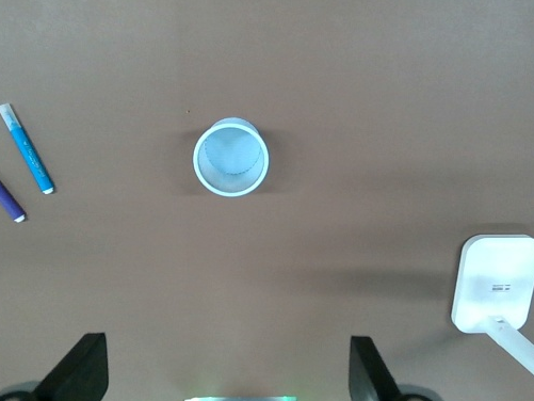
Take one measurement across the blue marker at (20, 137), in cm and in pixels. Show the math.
True size ≈ 13.2 cm
Edges: (3, 105), (50, 192)
Apparent size = √((50 - 3)² + (192 - 105)²) = 99 px
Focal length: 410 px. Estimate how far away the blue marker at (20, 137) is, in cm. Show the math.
Distance = focal length × true size / apparent size = 410 × 13.2 / 99 = 54.7 cm
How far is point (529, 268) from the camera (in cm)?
63.5
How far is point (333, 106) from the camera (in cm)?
57.0
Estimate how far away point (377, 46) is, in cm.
54.9
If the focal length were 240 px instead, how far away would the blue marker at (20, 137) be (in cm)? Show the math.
Distance = focal length × true size / apparent size = 240 × 13.2 / 99 = 32.0 cm
